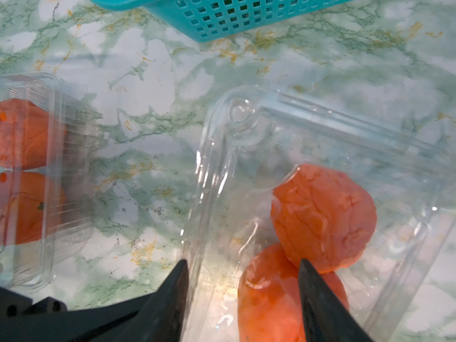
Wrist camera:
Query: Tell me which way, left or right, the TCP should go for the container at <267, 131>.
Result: Right.
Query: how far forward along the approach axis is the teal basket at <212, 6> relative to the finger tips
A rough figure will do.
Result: Still 13 centimetres.
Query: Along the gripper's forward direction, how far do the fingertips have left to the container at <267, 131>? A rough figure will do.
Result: About 13 centimetres.
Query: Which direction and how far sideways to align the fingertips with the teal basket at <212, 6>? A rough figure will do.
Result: 2 centimetres left or so.
